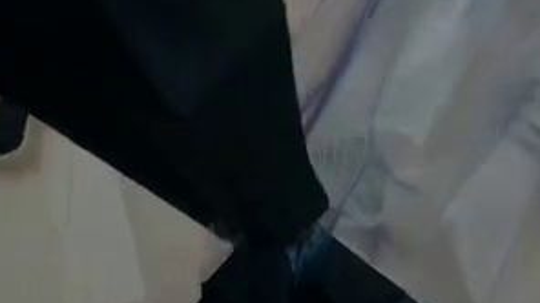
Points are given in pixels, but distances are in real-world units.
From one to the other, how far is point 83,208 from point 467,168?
214 mm

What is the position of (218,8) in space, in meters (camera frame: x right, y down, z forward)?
(-0.007, -0.020, 0.081)

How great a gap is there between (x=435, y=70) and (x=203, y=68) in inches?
11.64

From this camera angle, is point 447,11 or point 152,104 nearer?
point 152,104

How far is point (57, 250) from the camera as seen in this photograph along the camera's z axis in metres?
0.322

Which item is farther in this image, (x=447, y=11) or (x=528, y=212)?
(x=447, y=11)

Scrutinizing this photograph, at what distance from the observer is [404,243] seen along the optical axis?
312mm

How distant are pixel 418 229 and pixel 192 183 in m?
0.240

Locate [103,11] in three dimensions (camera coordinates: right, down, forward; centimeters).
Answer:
(-1.9, -1.6, 6.8)

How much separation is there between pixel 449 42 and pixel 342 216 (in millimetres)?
128

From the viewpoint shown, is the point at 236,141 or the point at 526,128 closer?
the point at 236,141

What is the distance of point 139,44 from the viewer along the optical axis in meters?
0.072

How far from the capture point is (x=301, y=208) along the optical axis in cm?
10.5

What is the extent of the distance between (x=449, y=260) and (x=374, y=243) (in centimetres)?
3.7

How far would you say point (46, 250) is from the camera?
322 millimetres

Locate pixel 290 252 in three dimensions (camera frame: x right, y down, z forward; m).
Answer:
(0.003, 0.015, 0.089)

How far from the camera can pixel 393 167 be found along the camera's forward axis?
1.085 feet

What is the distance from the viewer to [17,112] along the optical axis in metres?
0.343

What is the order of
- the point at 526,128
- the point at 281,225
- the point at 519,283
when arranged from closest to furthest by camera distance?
the point at 281,225 → the point at 519,283 → the point at 526,128

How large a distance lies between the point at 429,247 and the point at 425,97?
88 millimetres

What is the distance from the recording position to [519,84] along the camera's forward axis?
0.347m

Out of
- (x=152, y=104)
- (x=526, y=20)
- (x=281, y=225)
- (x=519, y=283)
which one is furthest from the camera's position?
(x=526, y=20)

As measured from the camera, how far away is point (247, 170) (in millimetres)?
92
